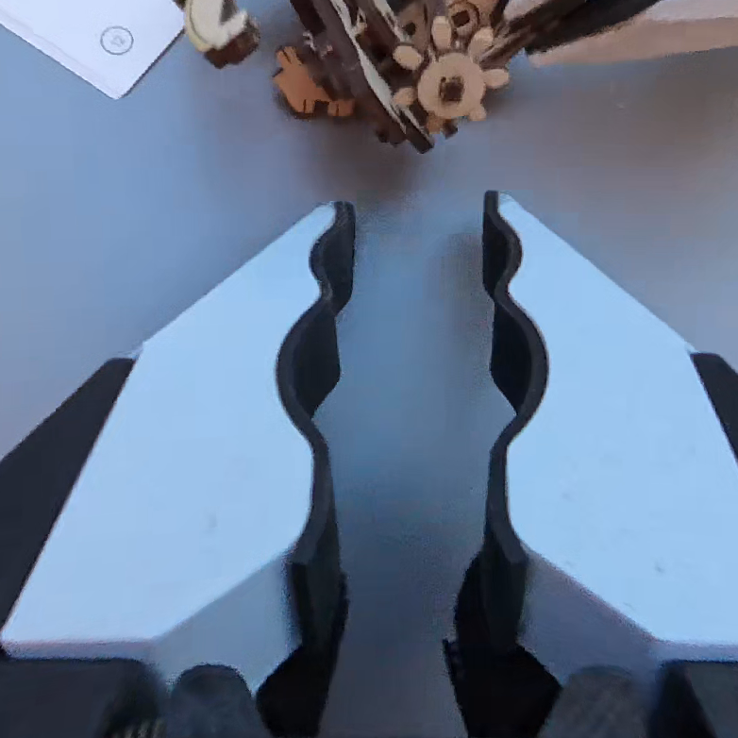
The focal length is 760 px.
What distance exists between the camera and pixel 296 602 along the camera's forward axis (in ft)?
0.25

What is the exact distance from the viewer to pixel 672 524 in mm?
74

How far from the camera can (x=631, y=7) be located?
0.12m

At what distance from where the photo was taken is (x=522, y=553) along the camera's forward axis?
0.237ft

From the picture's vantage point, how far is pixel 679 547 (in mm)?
72

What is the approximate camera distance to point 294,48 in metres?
0.15

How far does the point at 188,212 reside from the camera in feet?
0.50
